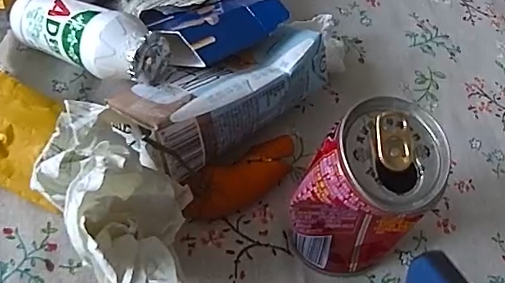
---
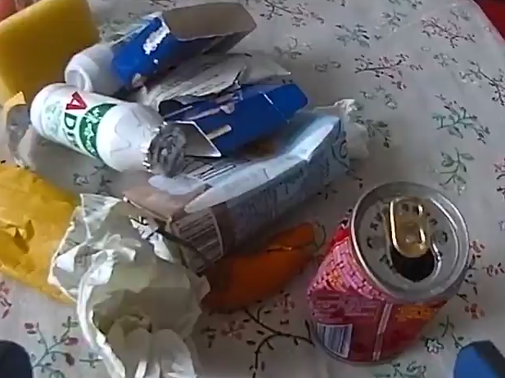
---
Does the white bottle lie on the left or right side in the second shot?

Left.

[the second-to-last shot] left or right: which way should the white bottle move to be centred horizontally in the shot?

Right.

